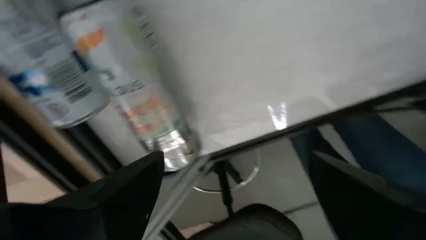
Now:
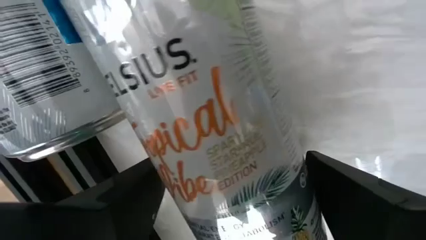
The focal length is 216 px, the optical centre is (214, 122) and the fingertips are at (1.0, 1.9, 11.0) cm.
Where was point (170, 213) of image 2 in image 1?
[129, 142]
